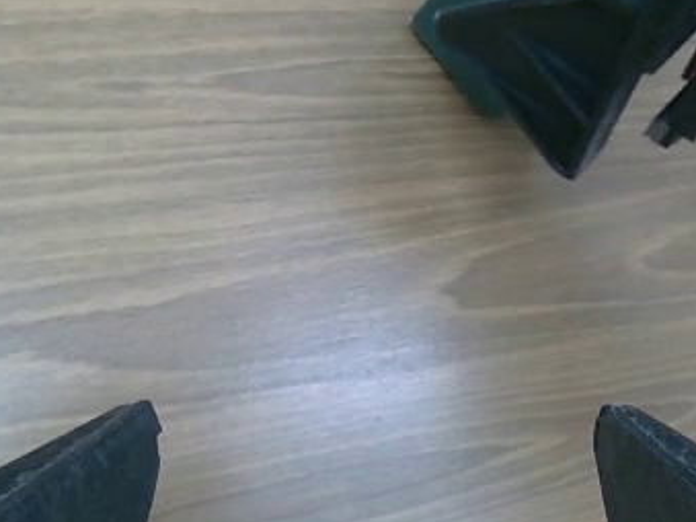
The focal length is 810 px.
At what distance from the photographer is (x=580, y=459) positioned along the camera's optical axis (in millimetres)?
344

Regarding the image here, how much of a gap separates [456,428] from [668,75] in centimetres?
21.6

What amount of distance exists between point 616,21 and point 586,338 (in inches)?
6.27

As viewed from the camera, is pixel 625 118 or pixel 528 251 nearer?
pixel 528 251

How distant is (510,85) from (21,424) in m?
0.208

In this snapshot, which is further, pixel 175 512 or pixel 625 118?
pixel 625 118

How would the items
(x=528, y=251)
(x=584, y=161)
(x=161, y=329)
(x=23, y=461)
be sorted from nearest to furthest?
(x=23, y=461) → (x=584, y=161) → (x=161, y=329) → (x=528, y=251)

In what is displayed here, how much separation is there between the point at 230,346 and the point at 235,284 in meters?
0.024

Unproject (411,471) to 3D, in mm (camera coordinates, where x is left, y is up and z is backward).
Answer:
(-26, -85, -319)

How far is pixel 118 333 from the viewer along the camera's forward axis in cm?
29.5

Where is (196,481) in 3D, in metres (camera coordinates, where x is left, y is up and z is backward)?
(0.055, -0.081, -0.292)

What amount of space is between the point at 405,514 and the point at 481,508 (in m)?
0.034

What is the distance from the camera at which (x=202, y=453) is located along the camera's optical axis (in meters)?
0.295

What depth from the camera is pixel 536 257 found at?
35.9 cm

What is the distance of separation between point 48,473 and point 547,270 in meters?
0.283

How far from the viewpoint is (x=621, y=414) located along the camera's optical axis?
0.441ft

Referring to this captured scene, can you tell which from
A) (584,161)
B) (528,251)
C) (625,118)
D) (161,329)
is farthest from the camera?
(625,118)

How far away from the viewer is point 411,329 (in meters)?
0.332

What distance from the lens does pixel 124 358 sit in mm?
294

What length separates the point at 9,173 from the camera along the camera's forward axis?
296 millimetres

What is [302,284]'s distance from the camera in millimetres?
321

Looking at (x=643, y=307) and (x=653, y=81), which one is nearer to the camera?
(x=643, y=307)

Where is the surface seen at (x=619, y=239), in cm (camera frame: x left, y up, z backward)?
(-12.9, 1.0, -37.6)
